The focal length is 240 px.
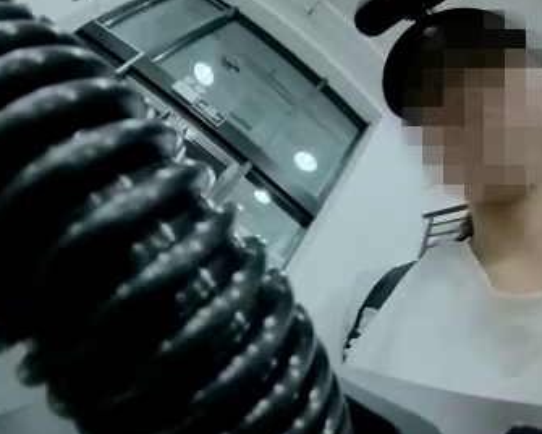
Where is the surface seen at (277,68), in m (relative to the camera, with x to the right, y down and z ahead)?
(0.101, -2.112, 3.265)

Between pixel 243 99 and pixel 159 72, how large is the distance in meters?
1.037

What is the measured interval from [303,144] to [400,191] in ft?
4.621

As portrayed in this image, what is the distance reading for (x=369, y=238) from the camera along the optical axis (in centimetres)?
263.5

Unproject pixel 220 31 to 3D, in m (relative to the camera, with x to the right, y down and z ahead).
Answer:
(-0.682, -2.646, 3.054)

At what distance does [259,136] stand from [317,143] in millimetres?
839

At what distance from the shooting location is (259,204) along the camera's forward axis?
2610 mm

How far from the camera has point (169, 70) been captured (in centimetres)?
260.7

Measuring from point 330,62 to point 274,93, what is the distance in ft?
3.098

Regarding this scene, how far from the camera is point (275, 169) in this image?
8.724 feet

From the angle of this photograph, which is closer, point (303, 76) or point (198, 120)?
point (198, 120)

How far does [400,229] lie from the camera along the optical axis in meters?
2.891

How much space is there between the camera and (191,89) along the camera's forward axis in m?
2.421

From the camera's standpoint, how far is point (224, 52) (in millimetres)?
2990

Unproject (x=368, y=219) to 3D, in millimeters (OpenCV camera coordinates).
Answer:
(1097, 15, 2685)

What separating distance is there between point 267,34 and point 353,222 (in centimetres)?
301.0

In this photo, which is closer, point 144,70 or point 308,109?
point 144,70

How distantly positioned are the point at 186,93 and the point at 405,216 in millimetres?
2962

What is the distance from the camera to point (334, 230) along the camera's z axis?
2.454 m

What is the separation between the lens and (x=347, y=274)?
2.400 metres
